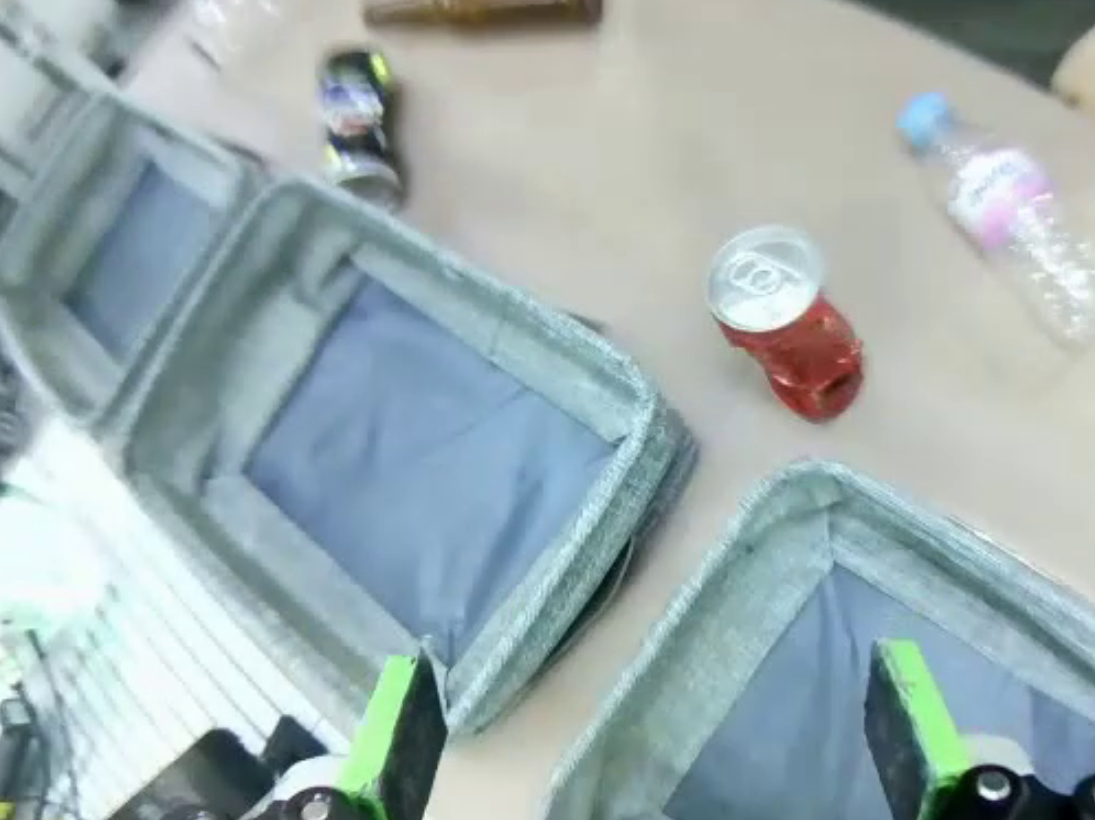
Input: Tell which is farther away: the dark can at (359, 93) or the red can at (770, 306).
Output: dark can
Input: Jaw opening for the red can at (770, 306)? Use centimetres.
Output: 4.4
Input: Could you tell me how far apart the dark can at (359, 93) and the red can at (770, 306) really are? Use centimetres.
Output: 37.8
